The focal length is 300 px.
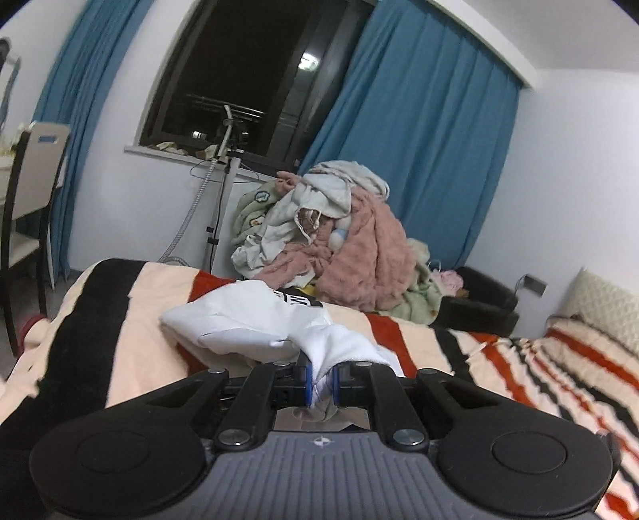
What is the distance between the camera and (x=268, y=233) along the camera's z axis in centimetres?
123.9

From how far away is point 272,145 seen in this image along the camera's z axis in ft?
5.325

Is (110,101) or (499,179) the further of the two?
(499,179)

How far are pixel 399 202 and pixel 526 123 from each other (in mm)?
1300

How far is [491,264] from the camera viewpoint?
1.910 meters

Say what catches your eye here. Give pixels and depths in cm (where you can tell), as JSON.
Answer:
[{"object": "white garment", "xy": [247, 323]}, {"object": "hose", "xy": [203, 189], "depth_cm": 124.0}, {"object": "striped bedspread", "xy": [132, 340], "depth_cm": 34.0}, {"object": "chair", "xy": [27, 207]}]

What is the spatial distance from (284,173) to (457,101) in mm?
1347

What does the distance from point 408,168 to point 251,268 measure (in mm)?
1168

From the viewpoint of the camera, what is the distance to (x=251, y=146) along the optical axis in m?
1.593

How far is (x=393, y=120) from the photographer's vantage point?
156.8 cm

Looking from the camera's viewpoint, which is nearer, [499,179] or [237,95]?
[237,95]

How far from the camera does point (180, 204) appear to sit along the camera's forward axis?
1.454 m

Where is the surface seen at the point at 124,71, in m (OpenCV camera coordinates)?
(-1.088, -1.146, 1.056)

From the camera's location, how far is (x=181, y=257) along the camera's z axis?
148.0 cm

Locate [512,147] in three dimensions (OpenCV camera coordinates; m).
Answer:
(1.471, -1.024, 1.787)

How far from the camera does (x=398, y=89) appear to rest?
58.25 inches

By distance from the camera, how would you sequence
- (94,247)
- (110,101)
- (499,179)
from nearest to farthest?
1. (110,101)
2. (94,247)
3. (499,179)

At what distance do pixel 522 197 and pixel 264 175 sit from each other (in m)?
1.736
